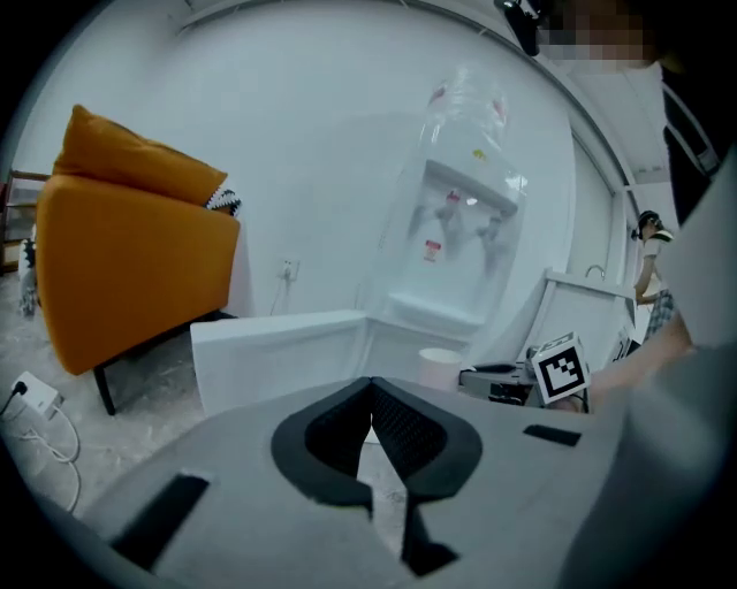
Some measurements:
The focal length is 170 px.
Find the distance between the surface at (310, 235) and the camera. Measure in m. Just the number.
0.642
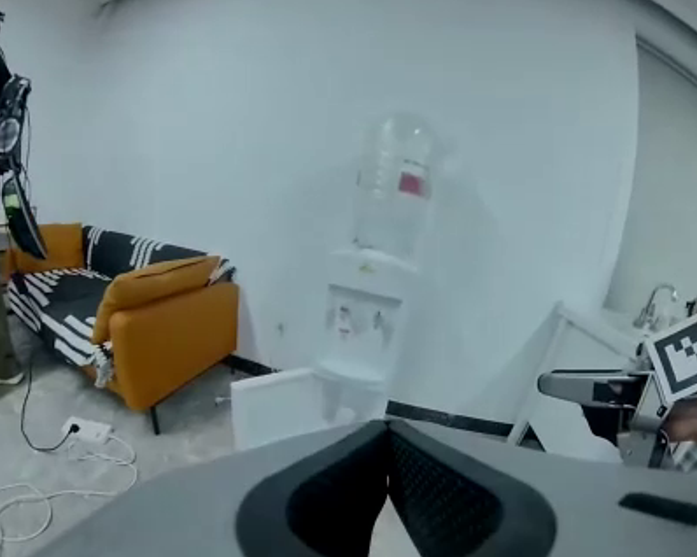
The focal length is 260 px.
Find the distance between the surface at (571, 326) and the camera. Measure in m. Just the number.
0.891
